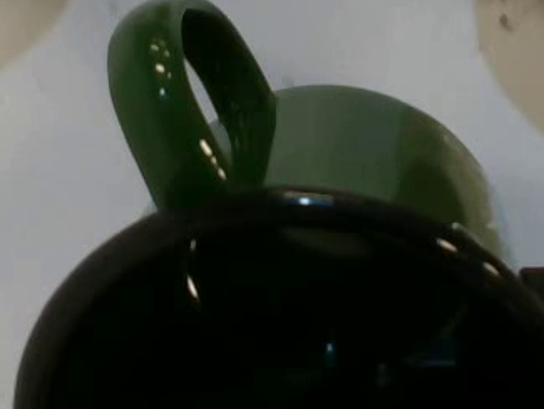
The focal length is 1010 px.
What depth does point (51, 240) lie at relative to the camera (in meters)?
0.326

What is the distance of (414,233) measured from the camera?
135mm

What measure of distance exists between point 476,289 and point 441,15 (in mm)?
166

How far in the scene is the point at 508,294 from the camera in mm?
137

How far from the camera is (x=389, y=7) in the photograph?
0.962 ft

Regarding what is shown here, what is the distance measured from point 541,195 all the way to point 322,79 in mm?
73

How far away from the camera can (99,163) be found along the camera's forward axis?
1.055 feet

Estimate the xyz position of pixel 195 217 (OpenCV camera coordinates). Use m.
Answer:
(-0.010, 0.002, 0.135)

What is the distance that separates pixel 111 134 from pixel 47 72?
0.031m

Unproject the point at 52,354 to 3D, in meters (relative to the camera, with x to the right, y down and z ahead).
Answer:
(-0.032, 0.022, 0.151)

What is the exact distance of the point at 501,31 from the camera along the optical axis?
0.926 feet

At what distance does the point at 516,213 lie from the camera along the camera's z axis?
0.915 ft

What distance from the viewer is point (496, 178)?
280 millimetres

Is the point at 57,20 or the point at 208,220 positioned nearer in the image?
the point at 208,220

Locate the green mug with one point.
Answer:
[354,168]

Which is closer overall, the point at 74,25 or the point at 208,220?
the point at 208,220

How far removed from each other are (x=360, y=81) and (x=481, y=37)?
0.037m
